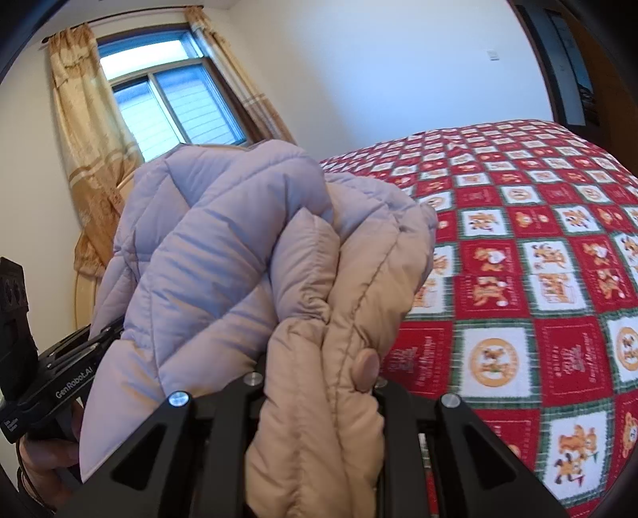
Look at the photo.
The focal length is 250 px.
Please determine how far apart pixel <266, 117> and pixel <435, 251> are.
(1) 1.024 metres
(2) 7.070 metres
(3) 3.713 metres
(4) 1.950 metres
4

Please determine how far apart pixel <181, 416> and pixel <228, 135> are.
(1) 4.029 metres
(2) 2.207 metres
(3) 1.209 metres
2

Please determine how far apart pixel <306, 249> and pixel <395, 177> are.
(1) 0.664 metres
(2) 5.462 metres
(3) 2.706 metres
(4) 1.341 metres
1

